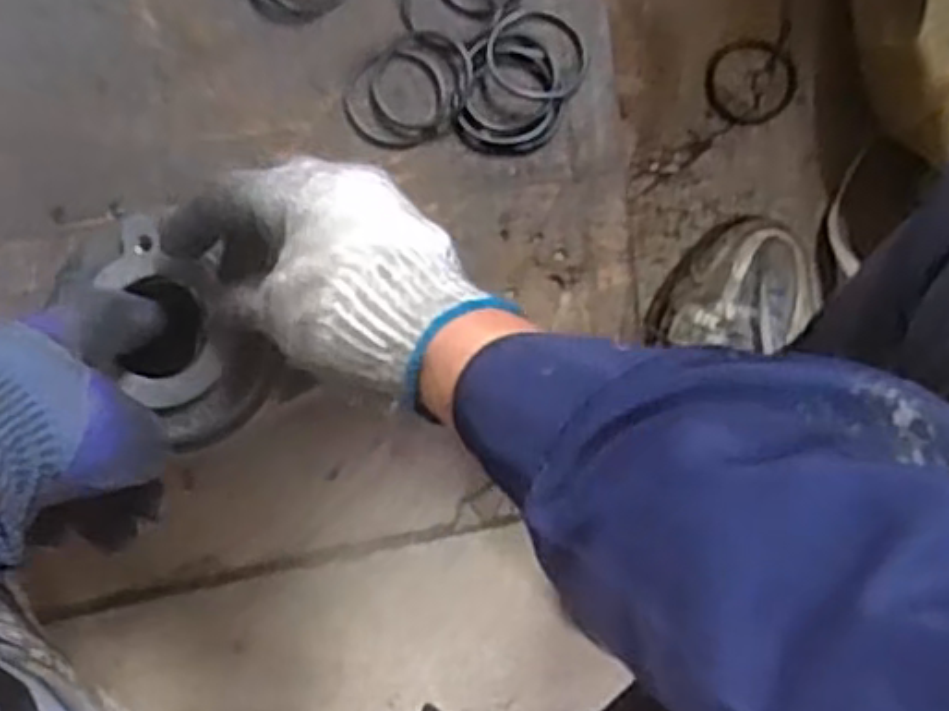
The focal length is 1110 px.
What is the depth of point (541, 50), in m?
0.570
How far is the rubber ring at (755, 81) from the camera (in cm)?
68.8
